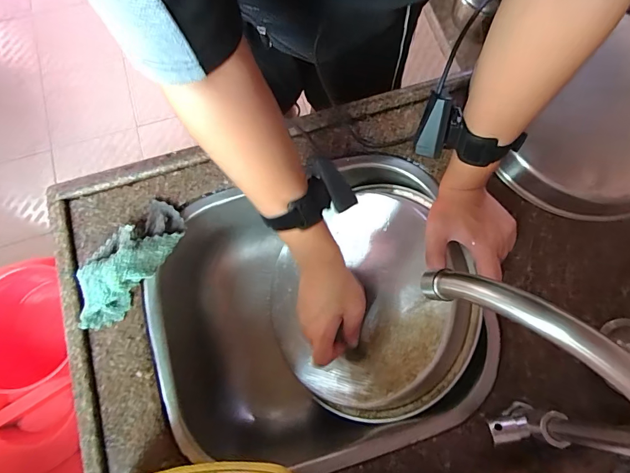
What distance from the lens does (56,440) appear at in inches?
28.15

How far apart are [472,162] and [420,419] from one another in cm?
30.2

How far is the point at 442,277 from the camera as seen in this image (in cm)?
26.1

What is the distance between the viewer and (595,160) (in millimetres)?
470

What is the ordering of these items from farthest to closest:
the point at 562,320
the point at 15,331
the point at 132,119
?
the point at 132,119
the point at 15,331
the point at 562,320

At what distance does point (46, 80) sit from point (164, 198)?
1.279m

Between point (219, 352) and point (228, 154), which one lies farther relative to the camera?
point (219, 352)

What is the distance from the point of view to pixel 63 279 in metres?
0.483

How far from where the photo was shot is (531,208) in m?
0.494

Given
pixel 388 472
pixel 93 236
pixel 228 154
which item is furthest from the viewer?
pixel 93 236

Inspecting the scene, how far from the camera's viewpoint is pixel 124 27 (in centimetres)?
26.3

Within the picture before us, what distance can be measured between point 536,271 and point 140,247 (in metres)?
0.478

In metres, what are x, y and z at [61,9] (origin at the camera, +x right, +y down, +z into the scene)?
(-0.990, -0.892, 1.550)

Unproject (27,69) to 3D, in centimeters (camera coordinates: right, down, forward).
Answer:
(-102.9, -60.0, 142.9)

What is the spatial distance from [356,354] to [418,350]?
84 millimetres

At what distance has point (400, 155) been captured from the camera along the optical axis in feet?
1.708

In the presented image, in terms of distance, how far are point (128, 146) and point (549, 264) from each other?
53.23 inches

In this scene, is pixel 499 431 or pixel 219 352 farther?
pixel 219 352

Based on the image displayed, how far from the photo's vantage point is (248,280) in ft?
2.086

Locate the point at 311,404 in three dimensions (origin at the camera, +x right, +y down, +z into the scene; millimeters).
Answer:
(-4, 254, 599)

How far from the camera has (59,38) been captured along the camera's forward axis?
1.518m

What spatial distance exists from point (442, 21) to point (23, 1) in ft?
5.188

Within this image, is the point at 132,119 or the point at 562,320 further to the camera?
the point at 132,119
